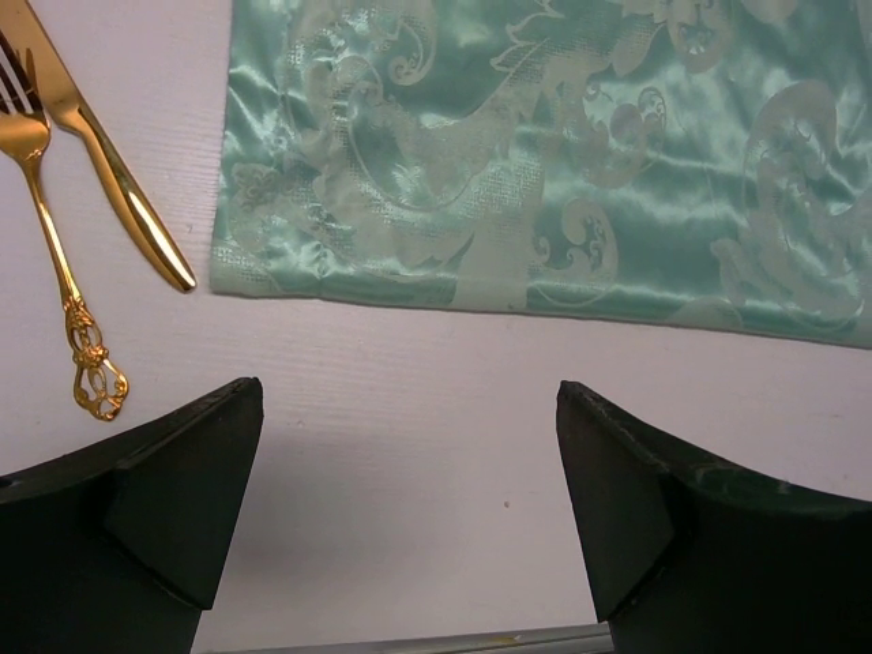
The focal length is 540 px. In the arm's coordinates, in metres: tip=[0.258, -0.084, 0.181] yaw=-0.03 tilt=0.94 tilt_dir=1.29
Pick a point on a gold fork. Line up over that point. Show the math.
Gold fork: pixel (55, 260)
Spot straight below the gripper: (324, 364)
Gap right in the picture ≈ -0.137 m
Gap up in the picture ≈ 0.054 m
Picture right, in the arm's axes = (cos(yaw), sin(yaw)) = (cos(-0.03), sin(-0.03)) = (1.000, -0.030)
Picture up, in the arm's axes = (-sin(yaw), cos(yaw)) = (0.030, 1.000)
Move = gap right × picture right + gap up × picture up = -0.137 × (1.000, -0.030) + 0.054 × (0.030, 1.000) = (-0.135, 0.058) m
Goal = tip + move = (0.258, -0.084) + (-0.135, 0.058) = (0.123, -0.026) m
Length of the move = √((-0.135)² + 0.058²) = 0.147 m
Lined up already (within 0.02 m)? 0.147 ≥ 0.02, so no
